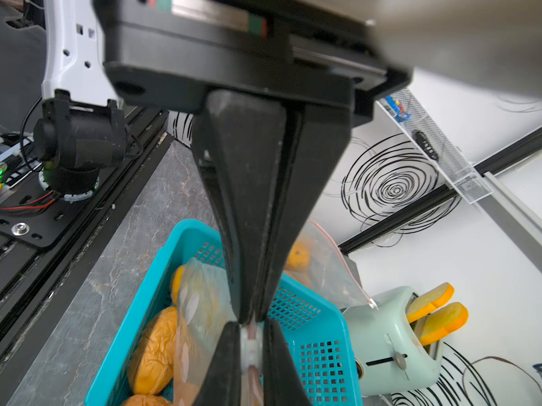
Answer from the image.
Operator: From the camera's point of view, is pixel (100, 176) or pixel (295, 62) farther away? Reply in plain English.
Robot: Pixel (100, 176) sits farther back.
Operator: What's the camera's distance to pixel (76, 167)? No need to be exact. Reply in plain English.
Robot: Estimated at 24 centimeters.
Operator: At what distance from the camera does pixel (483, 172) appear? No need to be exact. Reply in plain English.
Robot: About 64 centimeters from the camera.
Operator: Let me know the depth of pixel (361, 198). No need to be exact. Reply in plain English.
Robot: The camera is 74 centimeters from pixel (361, 198).
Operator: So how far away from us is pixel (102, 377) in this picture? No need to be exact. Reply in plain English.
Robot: Around 17 centimeters.
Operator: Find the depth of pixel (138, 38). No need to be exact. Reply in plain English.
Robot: About 5 centimeters from the camera.
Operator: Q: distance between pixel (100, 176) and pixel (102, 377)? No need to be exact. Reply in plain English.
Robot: Looks like 29 centimeters.
